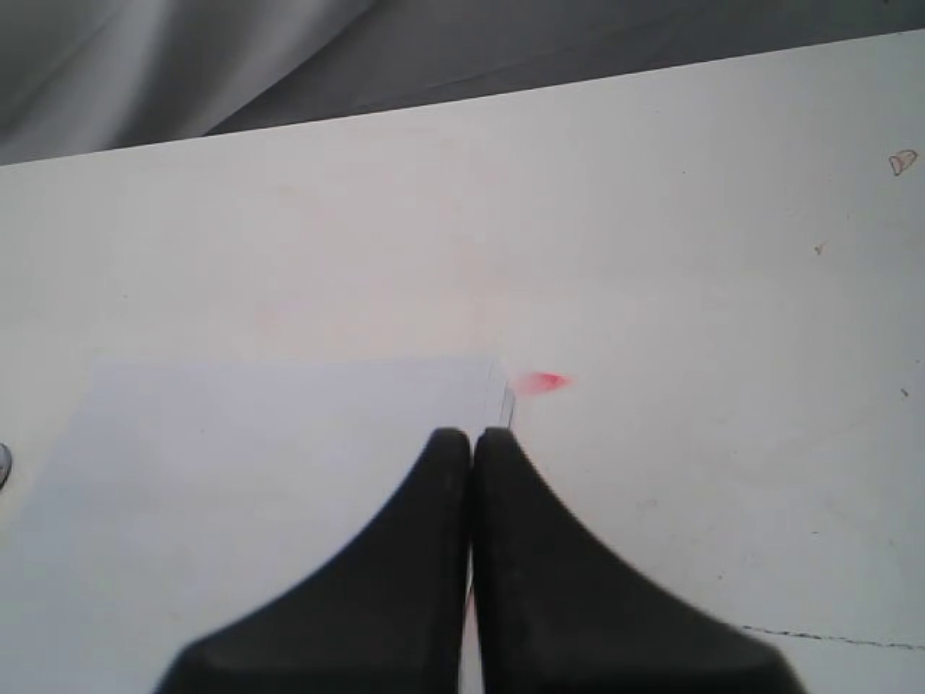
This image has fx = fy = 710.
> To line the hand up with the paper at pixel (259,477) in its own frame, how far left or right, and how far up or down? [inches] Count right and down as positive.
(-4.8, 6.6)
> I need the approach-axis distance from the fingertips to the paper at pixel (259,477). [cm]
27.4
